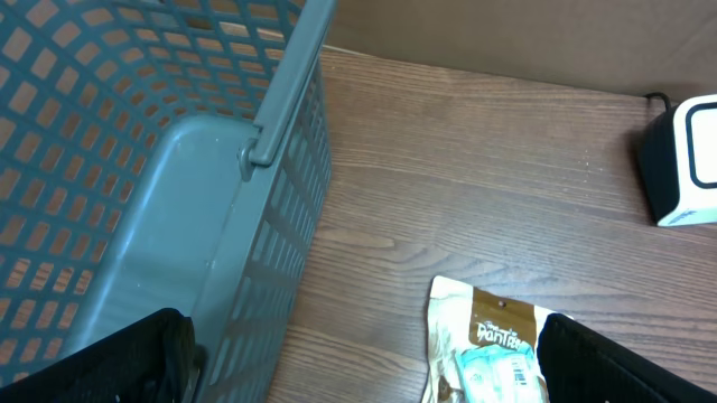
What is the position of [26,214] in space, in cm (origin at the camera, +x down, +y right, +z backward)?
(1.0, -28.1, -30.3)

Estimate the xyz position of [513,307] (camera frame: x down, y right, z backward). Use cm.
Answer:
(11.3, 16.6, -39.1)

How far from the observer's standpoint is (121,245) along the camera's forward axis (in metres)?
0.427

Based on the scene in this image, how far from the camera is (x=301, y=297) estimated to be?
1.387ft

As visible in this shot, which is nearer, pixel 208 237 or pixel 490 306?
pixel 490 306

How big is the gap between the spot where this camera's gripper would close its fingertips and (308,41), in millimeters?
154

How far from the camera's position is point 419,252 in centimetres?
42.8

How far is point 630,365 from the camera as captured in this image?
67mm

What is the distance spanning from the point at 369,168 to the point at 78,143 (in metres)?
0.306

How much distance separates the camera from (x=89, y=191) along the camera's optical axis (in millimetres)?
368

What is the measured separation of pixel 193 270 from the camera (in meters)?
0.425

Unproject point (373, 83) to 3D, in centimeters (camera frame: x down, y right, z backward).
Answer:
(-16.6, 1.9, -50.7)

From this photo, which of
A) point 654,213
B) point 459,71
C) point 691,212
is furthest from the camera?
point 459,71

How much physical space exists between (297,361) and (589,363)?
1.227ft

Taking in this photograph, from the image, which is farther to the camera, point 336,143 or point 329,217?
point 336,143

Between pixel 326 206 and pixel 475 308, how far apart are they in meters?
0.208

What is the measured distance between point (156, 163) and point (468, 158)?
39.9 centimetres

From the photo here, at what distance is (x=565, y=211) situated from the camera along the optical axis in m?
0.428

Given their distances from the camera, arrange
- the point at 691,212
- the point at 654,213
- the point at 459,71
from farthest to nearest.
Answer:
the point at 459,71
the point at 654,213
the point at 691,212

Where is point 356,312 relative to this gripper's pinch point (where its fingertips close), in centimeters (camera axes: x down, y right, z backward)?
(9.1, -0.3, -31.7)

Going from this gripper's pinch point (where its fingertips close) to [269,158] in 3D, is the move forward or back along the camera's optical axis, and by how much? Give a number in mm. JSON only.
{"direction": "forward", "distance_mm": 73}

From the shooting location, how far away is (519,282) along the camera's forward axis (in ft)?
1.337

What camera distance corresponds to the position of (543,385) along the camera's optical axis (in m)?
0.336

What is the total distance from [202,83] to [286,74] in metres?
0.272

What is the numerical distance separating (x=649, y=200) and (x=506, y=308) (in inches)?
8.56

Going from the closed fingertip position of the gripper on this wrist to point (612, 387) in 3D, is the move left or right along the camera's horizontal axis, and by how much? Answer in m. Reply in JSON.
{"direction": "right", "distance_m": 0.050}

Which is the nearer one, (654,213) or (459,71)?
(654,213)
